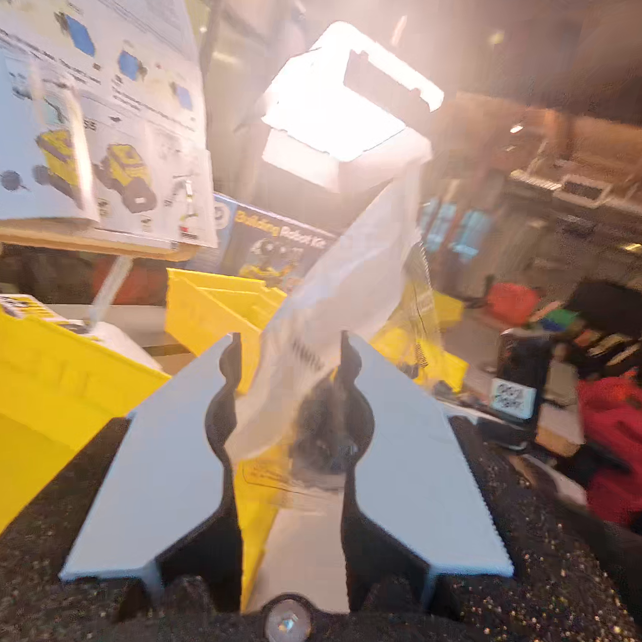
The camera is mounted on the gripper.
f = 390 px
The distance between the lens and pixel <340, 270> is 5.4 in.
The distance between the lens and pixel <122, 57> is 17.9 in.
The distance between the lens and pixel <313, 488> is 6.5 in.
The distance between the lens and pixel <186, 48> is 21.5 in.
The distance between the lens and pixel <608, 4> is 134.0 in.
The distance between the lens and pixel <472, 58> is 156.4 in.
